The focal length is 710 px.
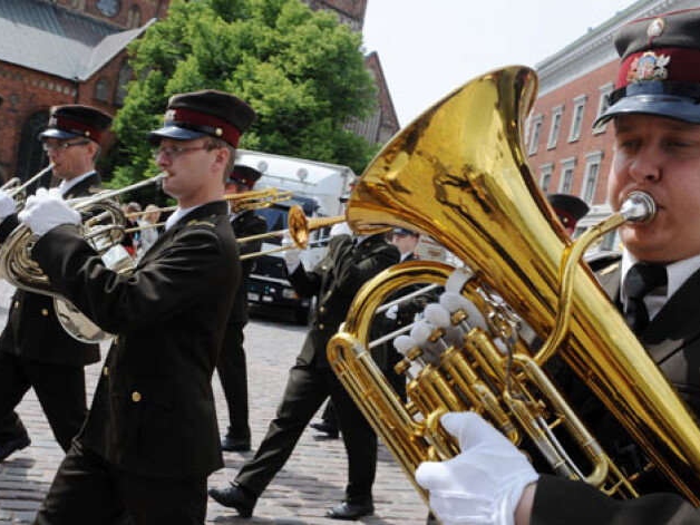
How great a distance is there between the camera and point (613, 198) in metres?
1.64

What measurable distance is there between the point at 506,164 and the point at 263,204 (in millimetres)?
3643

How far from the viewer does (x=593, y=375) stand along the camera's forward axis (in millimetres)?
1458

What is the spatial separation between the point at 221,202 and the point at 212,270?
379 mm

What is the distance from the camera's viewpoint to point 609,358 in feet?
4.64

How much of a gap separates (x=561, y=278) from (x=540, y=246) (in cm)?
10

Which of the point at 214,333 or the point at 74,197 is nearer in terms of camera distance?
the point at 214,333

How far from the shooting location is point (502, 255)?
1.57 m

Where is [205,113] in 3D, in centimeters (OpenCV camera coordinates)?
(-60, -63, 298)

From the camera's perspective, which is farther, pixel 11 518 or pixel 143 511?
pixel 11 518

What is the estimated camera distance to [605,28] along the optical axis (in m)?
27.5

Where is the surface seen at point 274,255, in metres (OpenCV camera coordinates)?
(-1.45, -0.13, 13.75)

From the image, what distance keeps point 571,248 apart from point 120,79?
120 ft

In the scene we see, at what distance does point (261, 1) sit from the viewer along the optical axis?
1100 inches

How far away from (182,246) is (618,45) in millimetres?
1593

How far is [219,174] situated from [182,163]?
6.3 inches

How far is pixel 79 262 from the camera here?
2489 mm

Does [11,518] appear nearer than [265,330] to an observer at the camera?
Yes

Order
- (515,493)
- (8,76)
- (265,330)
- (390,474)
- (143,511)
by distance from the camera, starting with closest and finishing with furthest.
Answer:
(515,493)
(143,511)
(390,474)
(265,330)
(8,76)

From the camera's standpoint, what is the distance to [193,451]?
8.29 feet

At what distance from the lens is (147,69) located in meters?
32.7

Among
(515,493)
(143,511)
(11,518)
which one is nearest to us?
(515,493)

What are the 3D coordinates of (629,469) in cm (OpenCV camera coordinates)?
(59, 44, 151)
